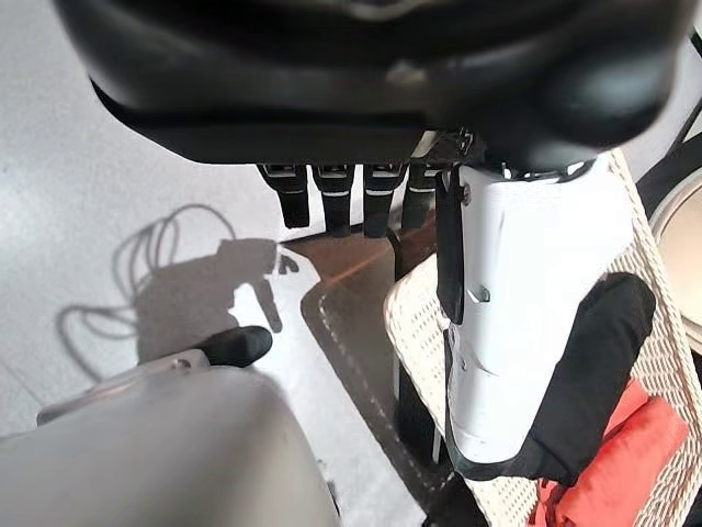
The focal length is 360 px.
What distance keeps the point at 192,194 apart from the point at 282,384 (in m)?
0.341

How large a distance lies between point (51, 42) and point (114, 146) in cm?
18.2

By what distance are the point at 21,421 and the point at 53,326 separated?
126 millimetres

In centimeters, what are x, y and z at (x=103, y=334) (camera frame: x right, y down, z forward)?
(-36.1, 10.8, 50.8)

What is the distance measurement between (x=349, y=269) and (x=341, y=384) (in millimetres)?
202

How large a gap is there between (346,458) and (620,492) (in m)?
0.391

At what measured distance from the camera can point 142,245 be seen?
53.9cm

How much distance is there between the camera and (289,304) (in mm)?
609

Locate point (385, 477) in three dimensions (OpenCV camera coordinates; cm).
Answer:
(4.6, 38.4, 63.0)

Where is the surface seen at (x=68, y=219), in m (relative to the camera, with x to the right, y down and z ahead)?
(-0.412, -0.056, 0.509)

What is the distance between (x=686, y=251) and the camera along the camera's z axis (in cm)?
49.4

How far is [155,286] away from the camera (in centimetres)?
53.9

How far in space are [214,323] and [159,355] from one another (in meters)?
0.085

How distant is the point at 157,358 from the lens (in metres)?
0.528

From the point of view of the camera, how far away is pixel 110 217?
0.528 m

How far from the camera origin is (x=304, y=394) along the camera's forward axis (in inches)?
23.66

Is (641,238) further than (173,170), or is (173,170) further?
(173,170)

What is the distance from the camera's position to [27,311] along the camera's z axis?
1.578 feet

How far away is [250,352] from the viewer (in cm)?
57.4

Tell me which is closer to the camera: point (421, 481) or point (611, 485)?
point (611, 485)
